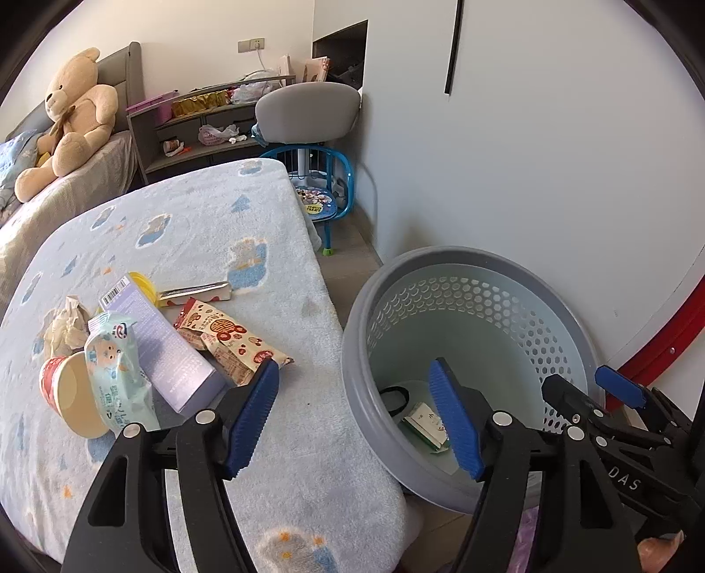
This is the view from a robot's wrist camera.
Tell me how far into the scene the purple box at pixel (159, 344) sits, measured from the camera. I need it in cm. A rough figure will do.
The depth is 16 centimeters.
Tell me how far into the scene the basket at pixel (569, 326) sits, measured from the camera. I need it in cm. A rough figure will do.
The depth is 23 centimeters.
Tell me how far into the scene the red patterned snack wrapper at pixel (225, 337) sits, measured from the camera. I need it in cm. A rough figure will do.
The depth is 18 centimeters.
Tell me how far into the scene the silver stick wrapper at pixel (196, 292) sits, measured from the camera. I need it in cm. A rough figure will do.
The depth is 23 centimeters.
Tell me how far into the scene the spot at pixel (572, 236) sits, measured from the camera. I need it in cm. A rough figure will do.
The depth is 27 centimeters.
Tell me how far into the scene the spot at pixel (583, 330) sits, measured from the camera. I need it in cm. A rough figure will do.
The depth is 21 centimeters.
